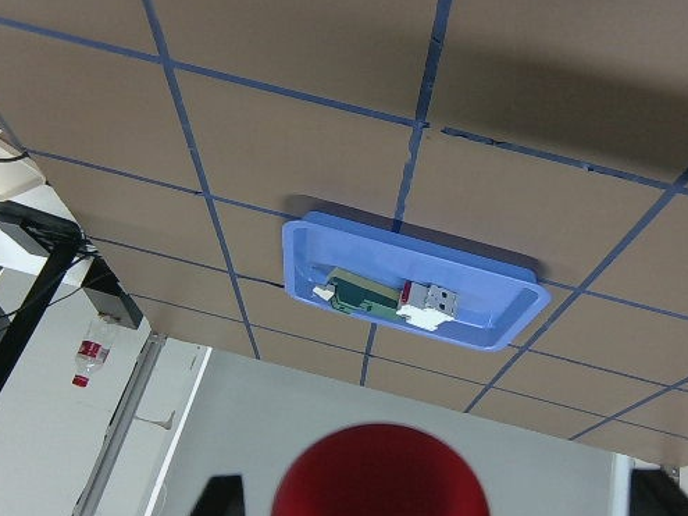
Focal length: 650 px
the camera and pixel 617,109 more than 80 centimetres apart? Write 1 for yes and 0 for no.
0
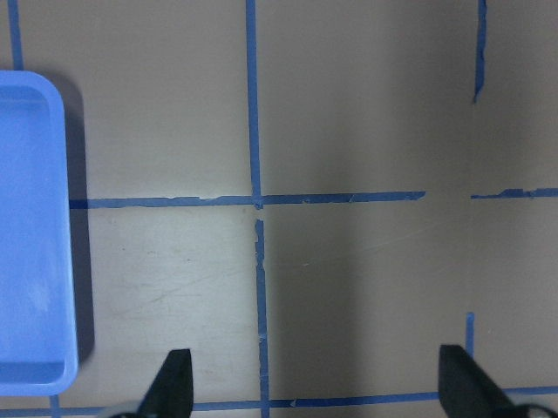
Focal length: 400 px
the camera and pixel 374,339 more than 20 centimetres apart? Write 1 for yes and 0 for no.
1
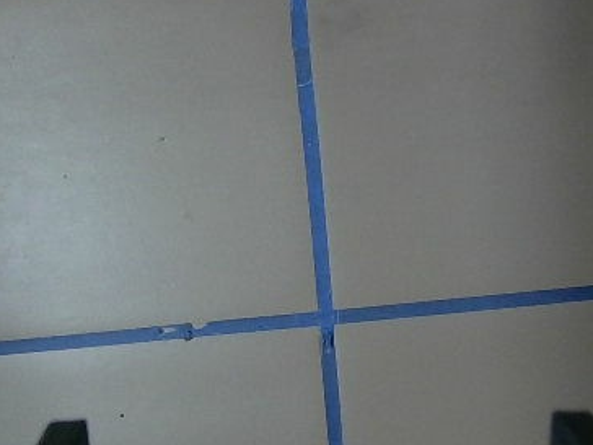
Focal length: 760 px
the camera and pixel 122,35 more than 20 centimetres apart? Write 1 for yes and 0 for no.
1
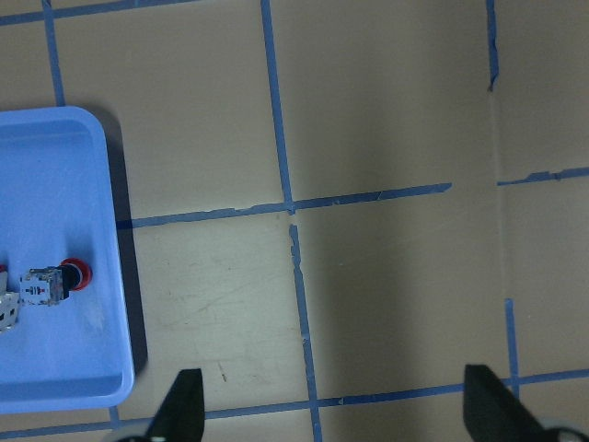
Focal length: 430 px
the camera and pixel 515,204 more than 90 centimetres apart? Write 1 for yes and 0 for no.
0
